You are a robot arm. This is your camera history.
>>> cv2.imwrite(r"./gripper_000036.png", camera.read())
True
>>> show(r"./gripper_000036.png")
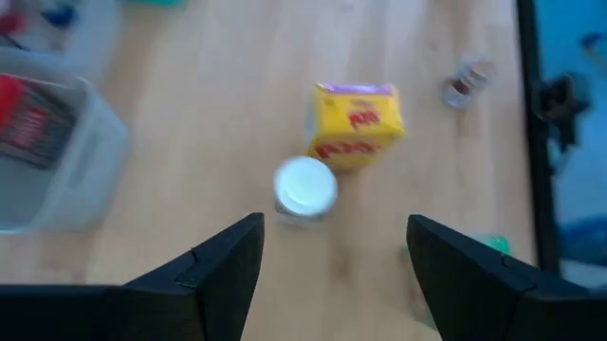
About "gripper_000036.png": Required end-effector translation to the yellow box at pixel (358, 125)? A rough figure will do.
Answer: right 28 mm / up 11 mm / forward 131 mm
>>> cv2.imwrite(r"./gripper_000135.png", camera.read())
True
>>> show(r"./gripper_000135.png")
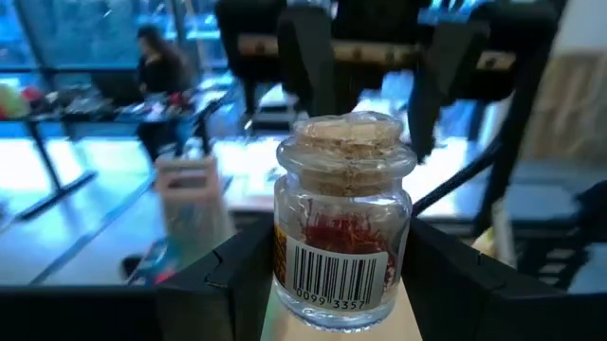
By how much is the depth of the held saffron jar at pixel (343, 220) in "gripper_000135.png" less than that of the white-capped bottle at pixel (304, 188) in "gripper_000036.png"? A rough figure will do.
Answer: 152 mm
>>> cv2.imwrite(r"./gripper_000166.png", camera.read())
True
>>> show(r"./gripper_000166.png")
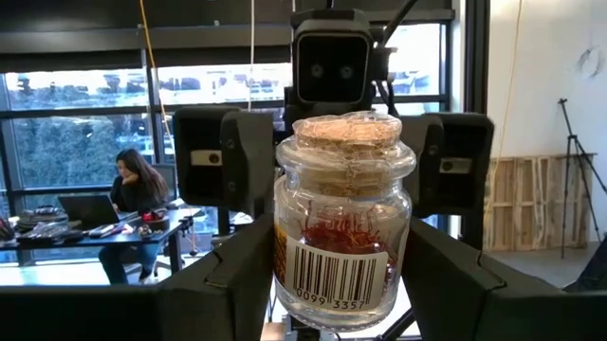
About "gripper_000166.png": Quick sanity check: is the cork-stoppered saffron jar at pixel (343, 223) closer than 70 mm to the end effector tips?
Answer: yes
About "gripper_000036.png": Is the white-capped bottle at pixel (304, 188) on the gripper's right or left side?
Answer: left
